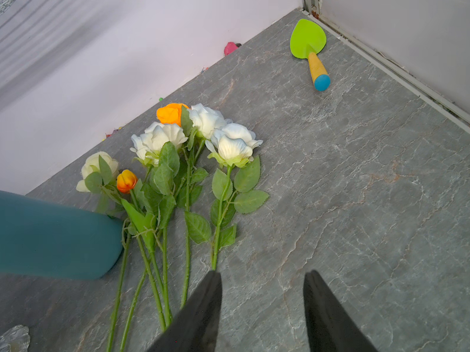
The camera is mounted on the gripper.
**Question:** For the slowest grab of the teal vase, should the gripper parked at the right or left edge of the picture be used?
**Answer:** right

**Question:** If I flick the teal vase sideways toward whichever left-or-right border of the image is farthest, does it go right or left?
**Answer:** right

